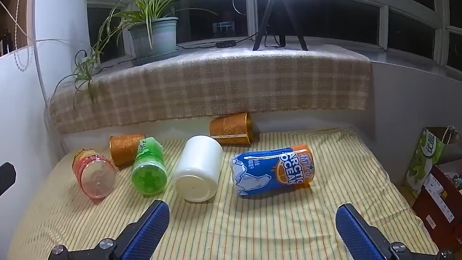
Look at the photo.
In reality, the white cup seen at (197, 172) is 6.6 cm wide.
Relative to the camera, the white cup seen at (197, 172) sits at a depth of 27.0 cm.
